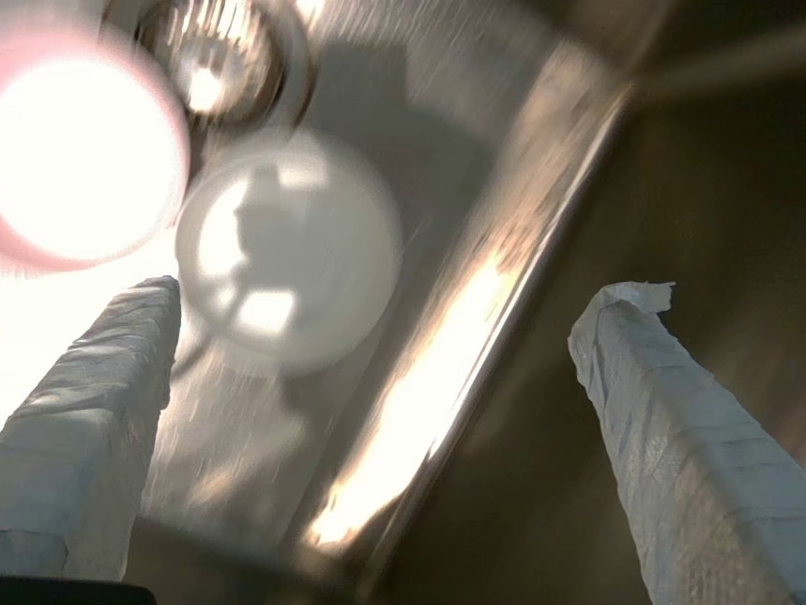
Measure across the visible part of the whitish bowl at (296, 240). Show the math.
True size ≈ 13.7 cm
Edges: (227, 337), (358, 156)
Apparent size = √((358 - 227)² + (337 - 156)²) = 223 px
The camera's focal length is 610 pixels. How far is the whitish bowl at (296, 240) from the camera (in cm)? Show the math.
Depth = focal length × true size / apparent size = 610 × 13.7 / 223 = 37.5 cm
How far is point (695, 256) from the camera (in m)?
0.28
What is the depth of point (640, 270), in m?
0.31
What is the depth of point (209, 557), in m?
0.39
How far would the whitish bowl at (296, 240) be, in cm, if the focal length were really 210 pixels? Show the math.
Depth = focal length × true size / apparent size = 210 × 13.7 / 223 = 12.9 cm
